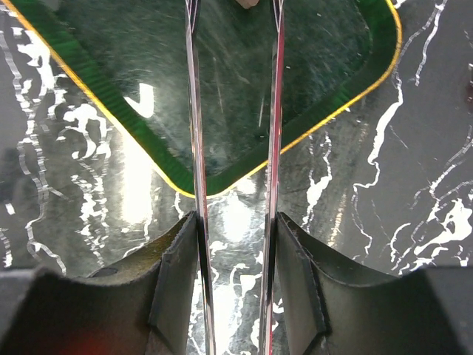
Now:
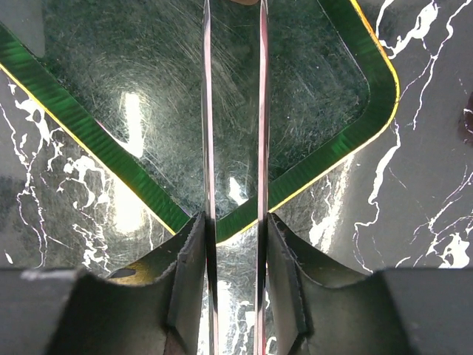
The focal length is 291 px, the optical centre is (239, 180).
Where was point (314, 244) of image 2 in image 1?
[312, 205]
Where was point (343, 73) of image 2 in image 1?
[344, 22]
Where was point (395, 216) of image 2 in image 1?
[395, 178]
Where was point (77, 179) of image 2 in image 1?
[77, 128]
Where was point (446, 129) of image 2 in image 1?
[451, 85]
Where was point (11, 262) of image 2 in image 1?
[12, 212]
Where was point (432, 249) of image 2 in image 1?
[433, 216]
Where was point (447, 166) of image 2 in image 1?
[450, 125]
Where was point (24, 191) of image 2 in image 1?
[24, 140]
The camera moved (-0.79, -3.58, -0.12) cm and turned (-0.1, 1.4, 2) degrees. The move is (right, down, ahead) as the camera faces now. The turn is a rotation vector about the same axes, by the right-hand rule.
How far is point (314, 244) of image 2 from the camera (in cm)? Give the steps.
In image 1: (312, 205)
Lens distortion: small
With the camera's turn undone = (312, 205) rotated by (0.1, -1.4, -2) degrees = (305, 202)
Disparity in y = 202 - 244 = -42 px
Pixels from centre = 202 - 180 = 22 px
Depth = (focal length × move down - pixels from centre × move ahead) / disparity = (291 × (-3.58) - 22 × (-0.12)) / (-42) = (-1041.78 - (-2.64)) / (-42) = -1039.14 / (-42) = 24.7 cm
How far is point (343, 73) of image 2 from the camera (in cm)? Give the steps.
In image 1: (344, 22)
Lens distortion: small
With the camera's turn undone = (344, 22) rotated by (0.1, -1.4, -2) degrees = (331, 19)
Disparity in y = 19 - 73 = -54 px
Pixels from centre = 19 - 180 = -161 px
Depth = (focal length × move down - pixels from centre × move ahead) / disparity = (291 × (-3.58) - (-161) × (-0.12)) / (-54) = (-1041.78 - 19.32) / (-54) = -1061.1 / (-54) = 19.6 cm
